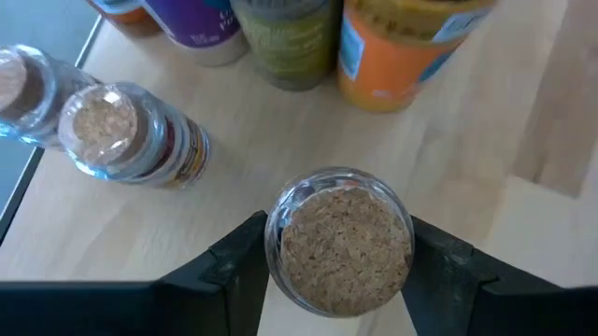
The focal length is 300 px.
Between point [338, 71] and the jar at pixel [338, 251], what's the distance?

101 mm

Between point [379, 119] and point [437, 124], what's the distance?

65 mm

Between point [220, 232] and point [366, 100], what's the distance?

99 mm

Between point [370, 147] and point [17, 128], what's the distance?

151 mm

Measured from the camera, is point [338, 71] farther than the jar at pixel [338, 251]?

yes

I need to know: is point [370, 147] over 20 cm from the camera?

no

